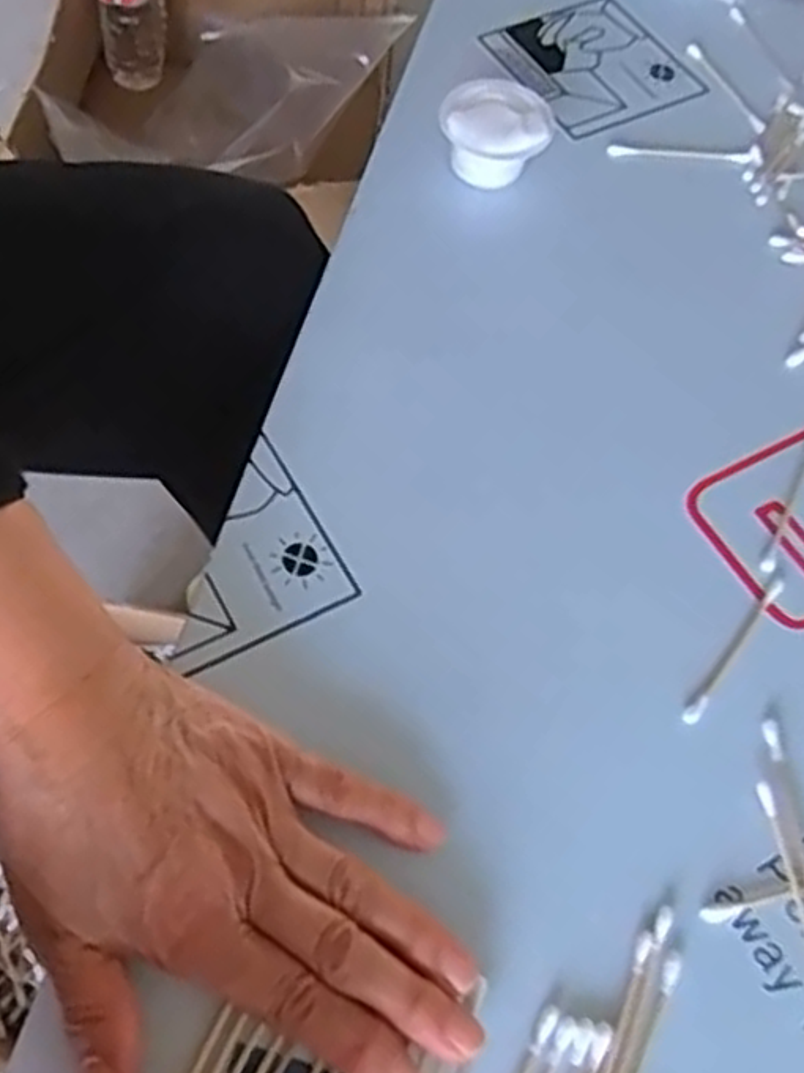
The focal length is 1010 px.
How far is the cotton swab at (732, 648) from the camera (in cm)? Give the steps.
Opposite edges: (778, 574), (684, 724)
Actual span ≈ 6.7 cm
Apparent span = √((778 - 684)² + (724 - 574)²) = 177 px
Distance = focal length · actual span / apparent span = 1010 · 6.7 / 177 = 38.2 cm
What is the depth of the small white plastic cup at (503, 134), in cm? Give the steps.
Opposite edges: (440, 128), (555, 128)
Actual span ≈ 5.7 cm
Apparent span = 555 - 440 = 115 px
Distance = focal length · actual span / apparent span = 1010 · 5.7 / 115 = 50.1 cm
